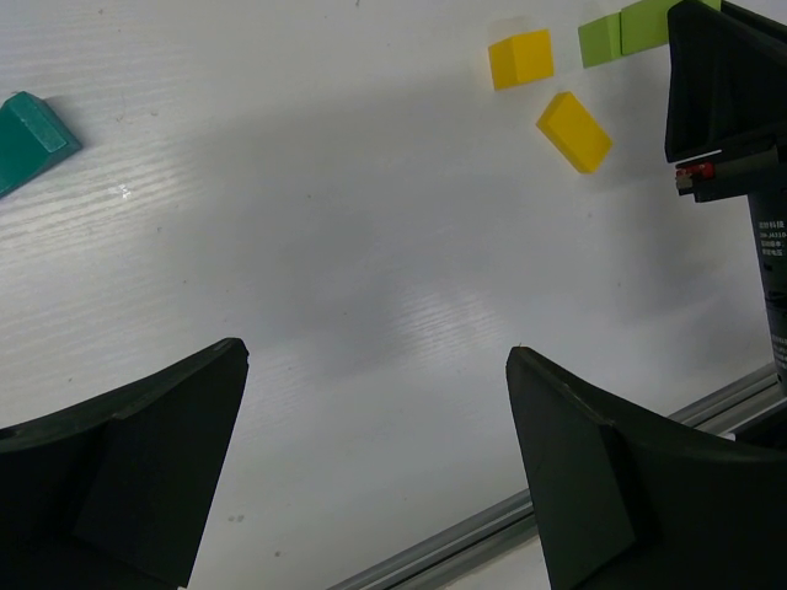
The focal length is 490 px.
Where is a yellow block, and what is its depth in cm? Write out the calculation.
Position in the image: (522, 57)
Edges: (489, 65), (551, 53)
Size in pixels = √((551 − 489)² + (65 − 53)²) = 63 px
Actual size ≈ 3.5 cm
Distance from the camera = focal length × actual size / size in pixels = 490 × 3.5 / 63 = 27.2 cm
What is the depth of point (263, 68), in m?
0.24
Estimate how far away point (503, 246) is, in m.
0.32
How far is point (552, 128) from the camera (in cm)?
30.1
